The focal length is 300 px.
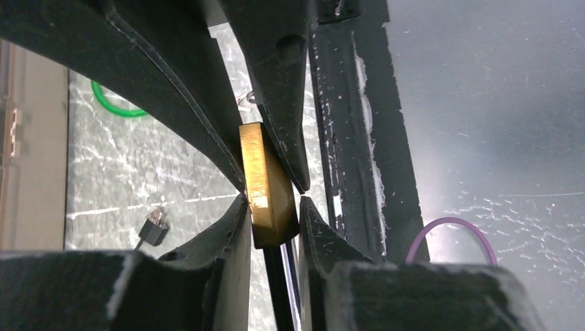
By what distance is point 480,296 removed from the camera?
0.031 m

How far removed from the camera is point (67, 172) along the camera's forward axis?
502 millimetres

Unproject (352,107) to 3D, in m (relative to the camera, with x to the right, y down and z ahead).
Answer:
(0.091, -0.091, 0.450)

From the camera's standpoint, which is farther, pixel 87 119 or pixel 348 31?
pixel 87 119

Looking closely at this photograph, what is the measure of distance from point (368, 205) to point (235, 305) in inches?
14.03

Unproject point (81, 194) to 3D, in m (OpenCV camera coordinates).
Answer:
(-0.350, 0.046, 0.491)

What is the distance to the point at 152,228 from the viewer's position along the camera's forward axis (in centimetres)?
44.3

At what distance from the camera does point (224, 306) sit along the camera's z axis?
0.074 metres

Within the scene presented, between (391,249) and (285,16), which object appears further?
(391,249)

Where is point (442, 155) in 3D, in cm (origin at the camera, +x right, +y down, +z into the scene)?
(21.3, -1.7, 41.9)

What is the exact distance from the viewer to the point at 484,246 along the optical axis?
39.0 cm

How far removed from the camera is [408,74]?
0.447 m

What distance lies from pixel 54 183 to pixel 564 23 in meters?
0.811

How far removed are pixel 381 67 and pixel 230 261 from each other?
1.451 ft

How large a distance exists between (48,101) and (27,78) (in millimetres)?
43

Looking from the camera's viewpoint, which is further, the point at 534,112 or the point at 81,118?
the point at 81,118

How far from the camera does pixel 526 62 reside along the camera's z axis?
42.7 cm

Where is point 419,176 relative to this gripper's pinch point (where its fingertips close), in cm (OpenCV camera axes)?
(18.6, -0.4, 26.9)

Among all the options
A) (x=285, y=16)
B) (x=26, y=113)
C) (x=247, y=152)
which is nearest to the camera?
(x=285, y=16)

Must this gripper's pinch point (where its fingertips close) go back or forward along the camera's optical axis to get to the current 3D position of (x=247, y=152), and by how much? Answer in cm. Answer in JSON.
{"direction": "back", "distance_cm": 4.4}

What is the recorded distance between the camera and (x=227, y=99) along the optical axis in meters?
0.112

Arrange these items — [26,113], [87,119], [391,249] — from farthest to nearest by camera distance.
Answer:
[87,119] > [26,113] > [391,249]

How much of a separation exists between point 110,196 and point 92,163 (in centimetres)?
7.1

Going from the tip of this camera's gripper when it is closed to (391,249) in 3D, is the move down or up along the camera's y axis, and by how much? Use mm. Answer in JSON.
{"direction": "down", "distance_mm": 95}

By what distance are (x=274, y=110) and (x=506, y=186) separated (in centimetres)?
42.9

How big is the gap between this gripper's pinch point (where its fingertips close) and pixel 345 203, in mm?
293

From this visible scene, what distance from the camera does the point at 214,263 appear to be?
68 millimetres
